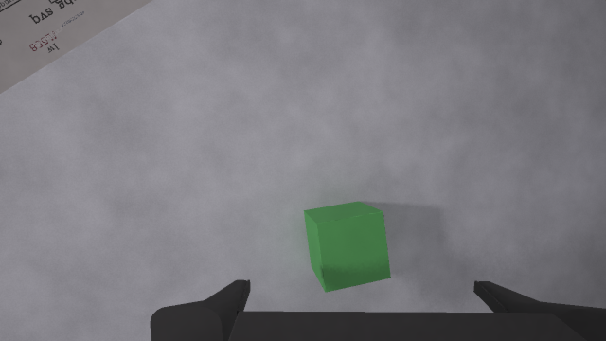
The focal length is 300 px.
Query: 1 inch forward along the gripper axis — would that still leave it short of the block? Yes or no?
Result: Yes.
Query: Where's point (55, 140) relative to the claw, left or right?
Result: Left.
Query: How far left or right should I steer the arm to line up with point (114, 250)? Answer in inches. Spell it out.
Result: Left by six inches.
Query: In the left-right direction, how far is point (49, 309) from the fingers? Answer in inches. Spell it out.
Result: Left by eight inches.
Query: To point directly at point (55, 140), which way does the arm need to shift in the wrist camera view, upward or downward?
Result: Up.
Query: Which one, up or down in the camera frame, makes the tool point straight at point (49, 309)?
Result: Down.
Query: What forward advance puts the fingertips level with point (114, 250)? Answer in inches. Spell it out.
Result: Two inches.
